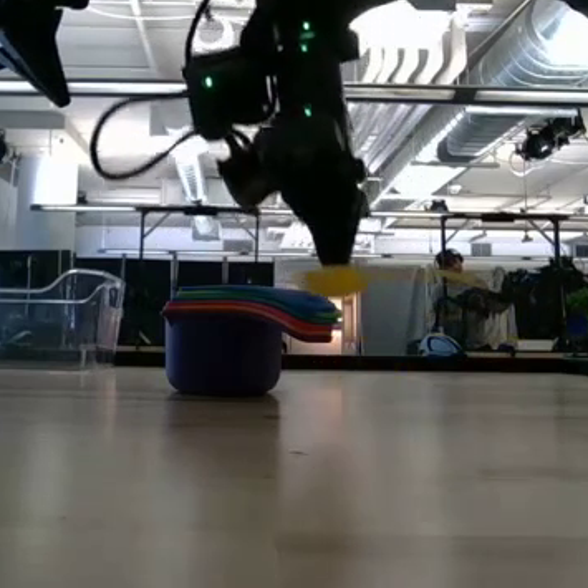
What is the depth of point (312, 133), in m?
0.363
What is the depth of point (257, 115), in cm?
47.3
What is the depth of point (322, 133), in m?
0.361
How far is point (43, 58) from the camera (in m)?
0.492
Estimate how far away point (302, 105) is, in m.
0.441
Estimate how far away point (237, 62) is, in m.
0.465
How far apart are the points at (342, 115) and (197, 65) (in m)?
0.142
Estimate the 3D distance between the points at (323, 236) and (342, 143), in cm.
8.9
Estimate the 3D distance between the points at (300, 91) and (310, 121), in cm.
9.4
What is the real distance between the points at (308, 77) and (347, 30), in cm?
5.7
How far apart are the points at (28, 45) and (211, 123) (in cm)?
17.9
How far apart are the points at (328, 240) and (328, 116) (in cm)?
10.3
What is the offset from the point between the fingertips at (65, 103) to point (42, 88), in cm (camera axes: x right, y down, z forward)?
-1.9, -1.1, -0.8
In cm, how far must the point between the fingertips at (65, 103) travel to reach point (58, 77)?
2.4
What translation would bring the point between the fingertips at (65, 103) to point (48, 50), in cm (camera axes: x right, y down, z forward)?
-0.9, -4.1, -2.0
